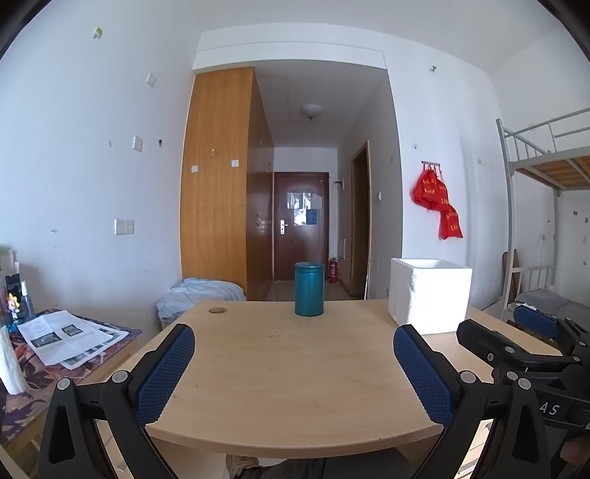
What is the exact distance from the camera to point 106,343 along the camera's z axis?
1.172 feet

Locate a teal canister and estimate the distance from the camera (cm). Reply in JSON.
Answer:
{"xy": [309, 289], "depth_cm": 62.8}

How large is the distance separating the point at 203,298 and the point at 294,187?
3.156 metres

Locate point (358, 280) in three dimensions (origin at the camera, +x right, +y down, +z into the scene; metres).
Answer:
(0.882, 0.566, 3.180)

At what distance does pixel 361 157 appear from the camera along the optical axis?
2.861 meters

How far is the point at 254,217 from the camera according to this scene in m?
2.268

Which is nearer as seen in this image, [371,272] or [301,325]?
[301,325]

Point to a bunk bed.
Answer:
(554, 227)

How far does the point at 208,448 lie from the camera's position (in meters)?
0.184

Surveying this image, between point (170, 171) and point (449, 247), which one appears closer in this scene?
point (170, 171)

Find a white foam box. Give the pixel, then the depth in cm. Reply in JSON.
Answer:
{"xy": [429, 295], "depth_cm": 45.4}

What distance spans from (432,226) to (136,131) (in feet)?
7.468

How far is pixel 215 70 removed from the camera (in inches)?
69.38

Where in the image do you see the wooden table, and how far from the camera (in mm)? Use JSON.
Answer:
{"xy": [292, 378], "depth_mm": 338}

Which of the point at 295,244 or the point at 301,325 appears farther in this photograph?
the point at 295,244

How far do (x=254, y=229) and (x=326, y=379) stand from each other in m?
2.005

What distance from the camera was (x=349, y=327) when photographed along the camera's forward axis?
54.2 centimetres

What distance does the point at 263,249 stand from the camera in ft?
9.842

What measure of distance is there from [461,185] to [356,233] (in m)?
1.646

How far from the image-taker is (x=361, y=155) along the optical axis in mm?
2815

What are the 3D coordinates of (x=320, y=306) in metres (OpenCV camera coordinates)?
(0.072, 0.186, 0.643)
